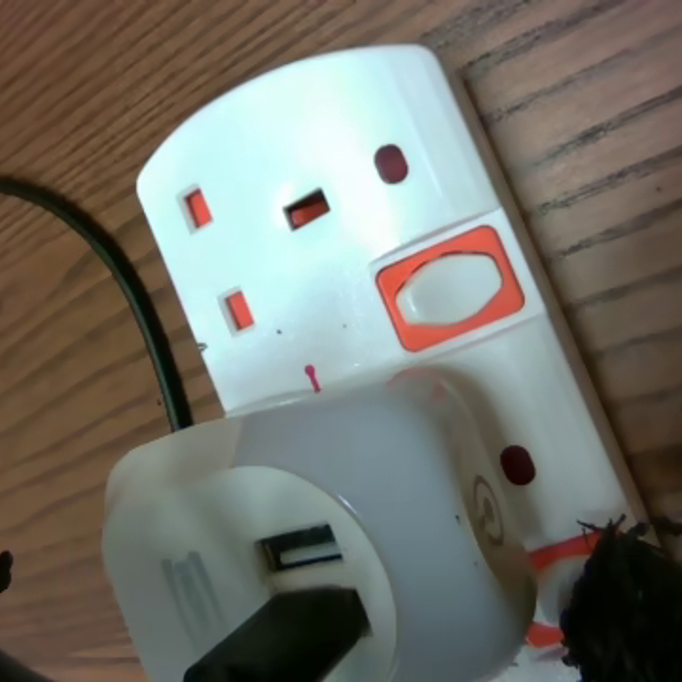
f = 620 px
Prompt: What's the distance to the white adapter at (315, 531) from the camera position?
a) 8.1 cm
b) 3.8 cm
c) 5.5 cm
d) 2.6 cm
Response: a

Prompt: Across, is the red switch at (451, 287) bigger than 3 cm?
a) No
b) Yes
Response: a

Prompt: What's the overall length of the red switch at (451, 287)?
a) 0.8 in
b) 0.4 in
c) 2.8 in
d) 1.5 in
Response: a

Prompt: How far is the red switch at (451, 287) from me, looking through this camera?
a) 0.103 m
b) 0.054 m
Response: a

